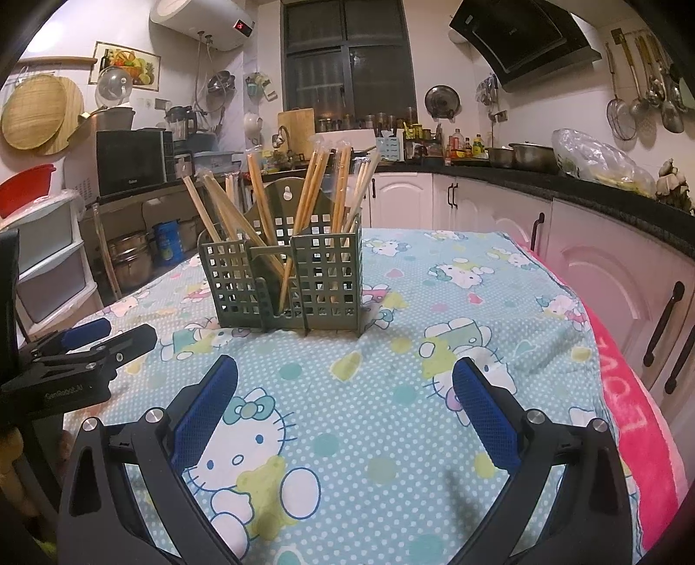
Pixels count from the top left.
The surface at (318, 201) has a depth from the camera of 29.7 cm.
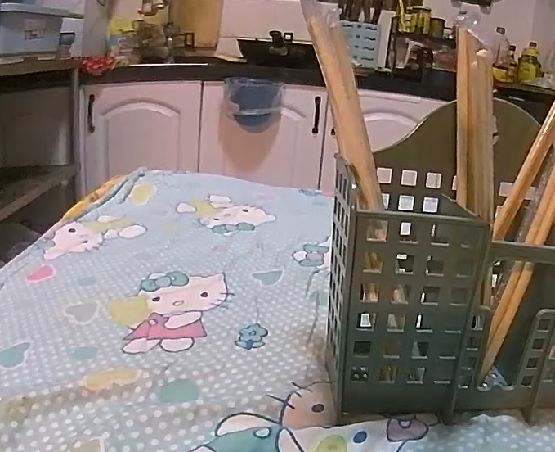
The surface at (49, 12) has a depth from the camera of 133.1 cm.
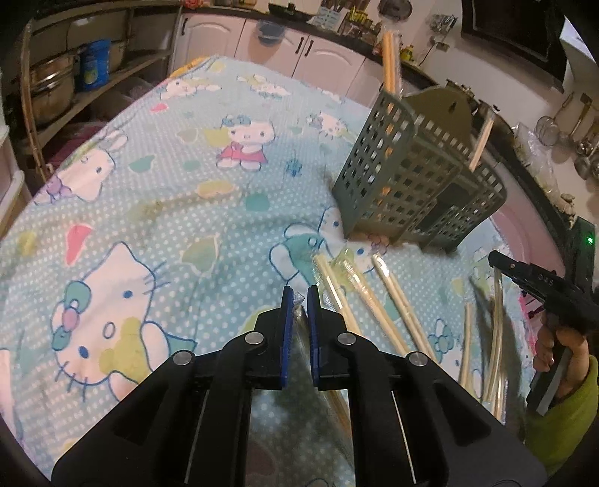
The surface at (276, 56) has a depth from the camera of 110.7 cm.
